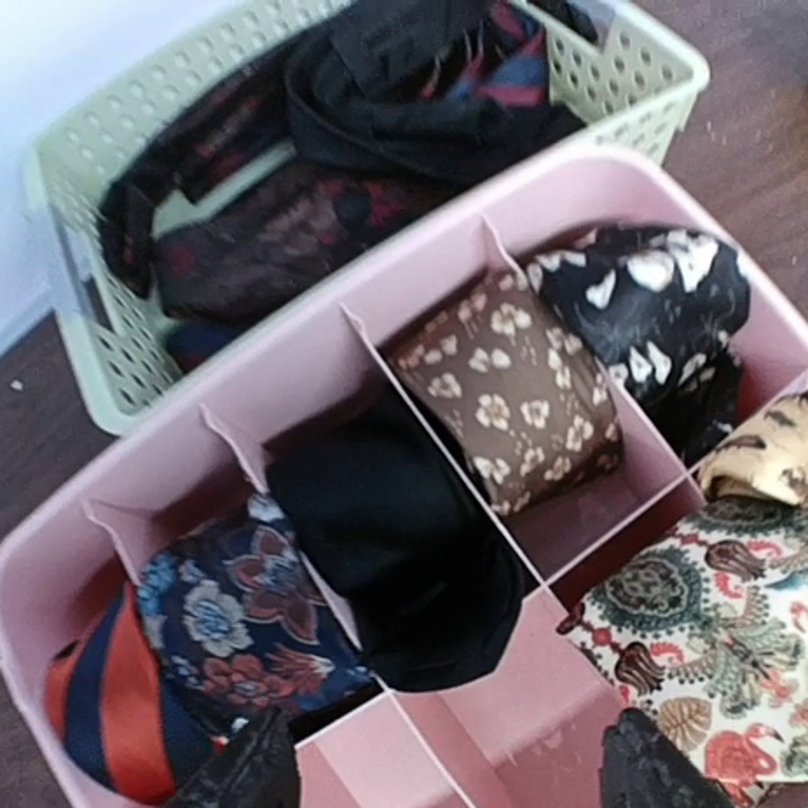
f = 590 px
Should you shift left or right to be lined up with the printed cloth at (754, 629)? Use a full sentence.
In the photo, the printed cloth at (754, 629) is found to the right of the gripper.
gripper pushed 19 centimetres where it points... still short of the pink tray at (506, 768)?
nope
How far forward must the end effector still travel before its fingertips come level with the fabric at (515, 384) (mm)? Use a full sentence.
For the fingertips to be even with the fabric at (515, 384), the arm must advance 114 millimetres.
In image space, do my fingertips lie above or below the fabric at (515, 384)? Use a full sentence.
In the shot, the fingertips are below the fabric at (515, 384).
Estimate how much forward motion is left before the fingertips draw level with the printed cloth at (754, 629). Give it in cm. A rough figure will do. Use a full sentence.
The fingertips would come level with the printed cloth at (754, 629) after a forward move of 3 centimetres.
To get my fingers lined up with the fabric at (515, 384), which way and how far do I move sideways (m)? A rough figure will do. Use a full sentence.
The sideways correction needed to align the end effector with the fabric at (515, 384) is 0.02 metres to the right.
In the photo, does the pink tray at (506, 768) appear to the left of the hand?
nope
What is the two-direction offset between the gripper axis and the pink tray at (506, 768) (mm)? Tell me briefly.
Go 25 millimetres to the right and 131 millimetres down.
